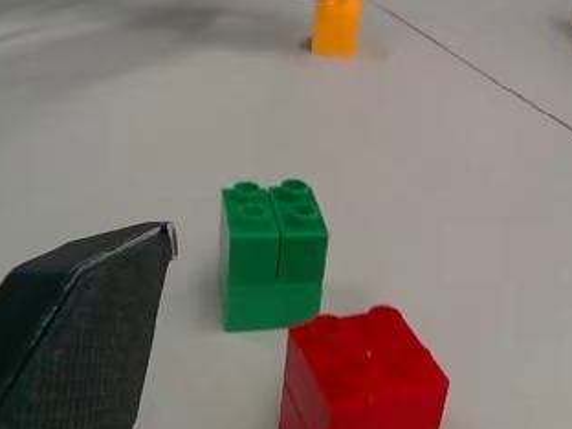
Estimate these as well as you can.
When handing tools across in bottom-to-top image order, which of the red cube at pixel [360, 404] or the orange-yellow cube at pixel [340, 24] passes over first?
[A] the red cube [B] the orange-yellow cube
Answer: A
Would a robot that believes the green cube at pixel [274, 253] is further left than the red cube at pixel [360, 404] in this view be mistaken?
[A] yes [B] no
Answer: B
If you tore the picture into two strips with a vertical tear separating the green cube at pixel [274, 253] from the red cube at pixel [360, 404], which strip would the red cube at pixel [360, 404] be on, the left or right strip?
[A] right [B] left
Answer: A
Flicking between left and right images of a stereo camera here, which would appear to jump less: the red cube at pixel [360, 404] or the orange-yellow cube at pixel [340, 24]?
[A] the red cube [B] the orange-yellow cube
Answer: B
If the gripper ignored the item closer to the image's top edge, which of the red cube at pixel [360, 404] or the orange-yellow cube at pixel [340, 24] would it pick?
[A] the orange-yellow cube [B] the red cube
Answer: B
